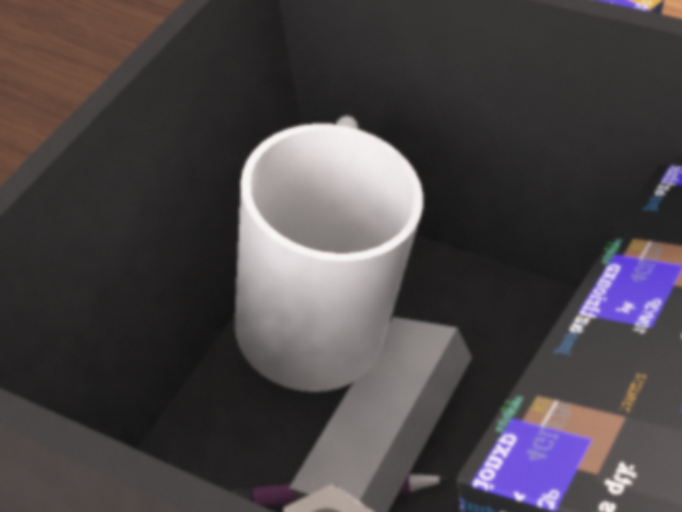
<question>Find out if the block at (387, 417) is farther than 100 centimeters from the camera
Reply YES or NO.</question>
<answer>NO</answer>
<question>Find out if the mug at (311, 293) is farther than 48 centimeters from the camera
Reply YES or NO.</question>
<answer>NO</answer>
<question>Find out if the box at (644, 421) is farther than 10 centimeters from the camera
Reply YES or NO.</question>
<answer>YES</answer>
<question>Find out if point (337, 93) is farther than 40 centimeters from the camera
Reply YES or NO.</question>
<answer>YES</answer>
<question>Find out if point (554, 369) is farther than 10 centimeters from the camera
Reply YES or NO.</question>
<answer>YES</answer>
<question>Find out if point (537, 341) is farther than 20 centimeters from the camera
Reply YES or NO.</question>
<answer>YES</answer>
